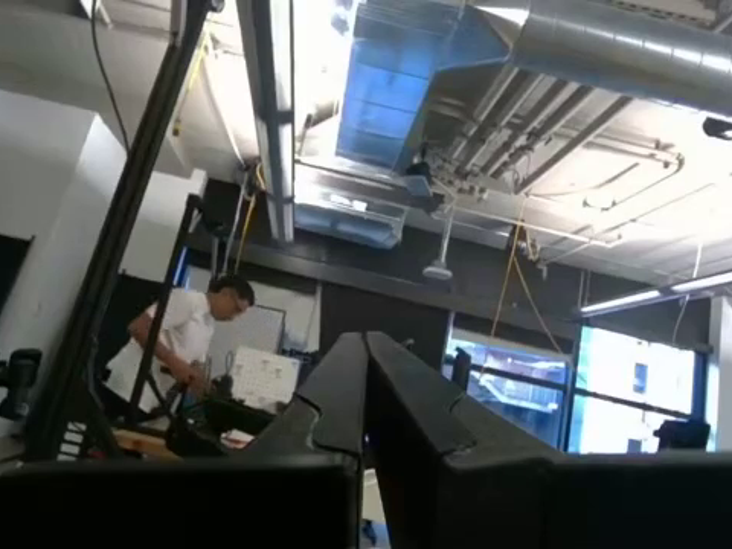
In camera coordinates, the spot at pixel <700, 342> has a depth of 4.64 metres.
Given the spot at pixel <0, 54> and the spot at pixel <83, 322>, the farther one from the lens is the spot at pixel <0, 54>.
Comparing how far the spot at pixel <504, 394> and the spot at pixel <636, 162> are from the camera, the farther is the spot at pixel <504, 394>.
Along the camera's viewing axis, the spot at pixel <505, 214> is 4.19 metres out.
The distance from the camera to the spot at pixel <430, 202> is 3.81 metres.
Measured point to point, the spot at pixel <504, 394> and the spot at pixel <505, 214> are 1.58 metres apart.
